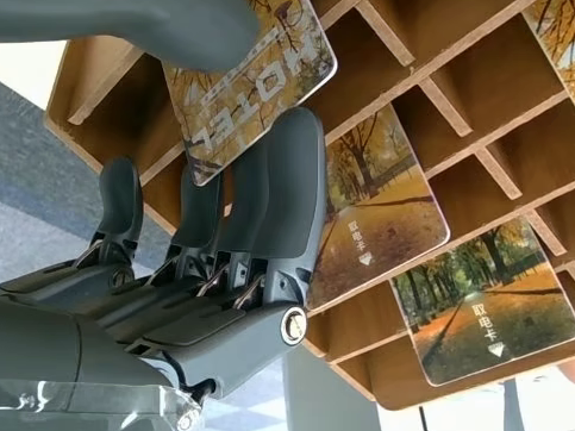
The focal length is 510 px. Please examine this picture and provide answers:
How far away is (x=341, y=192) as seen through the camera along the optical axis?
17.5cm

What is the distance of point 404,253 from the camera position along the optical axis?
0.16 meters

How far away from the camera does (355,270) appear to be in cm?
17.0

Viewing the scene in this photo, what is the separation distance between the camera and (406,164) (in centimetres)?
16.1

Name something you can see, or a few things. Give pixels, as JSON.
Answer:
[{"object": "card", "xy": [252, 58]}]

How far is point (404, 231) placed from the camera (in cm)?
16.0

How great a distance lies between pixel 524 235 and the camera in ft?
0.59

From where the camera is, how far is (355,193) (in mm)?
171
